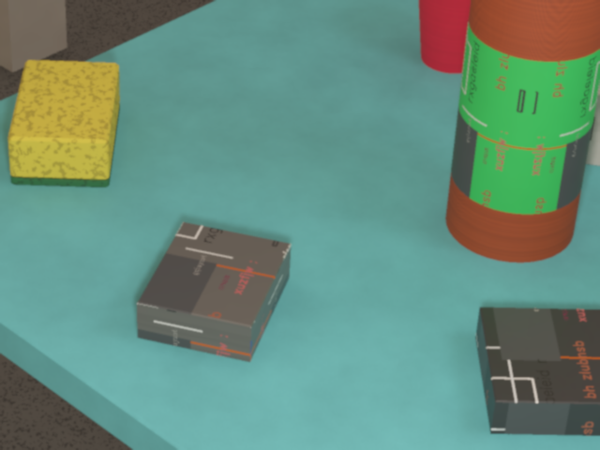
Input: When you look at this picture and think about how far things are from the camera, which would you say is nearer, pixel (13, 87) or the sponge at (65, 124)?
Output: The sponge at (65, 124), I think.
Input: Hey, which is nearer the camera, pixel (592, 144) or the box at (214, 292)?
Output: The box at (214, 292) is the nearer one.
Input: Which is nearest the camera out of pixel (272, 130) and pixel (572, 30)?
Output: It looks like pixel (572, 30) is nearer.
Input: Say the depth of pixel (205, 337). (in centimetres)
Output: Looks like 105.4 cm.
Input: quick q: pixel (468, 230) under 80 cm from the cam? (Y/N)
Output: N
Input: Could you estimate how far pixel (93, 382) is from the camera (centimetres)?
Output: About 103.6 cm.
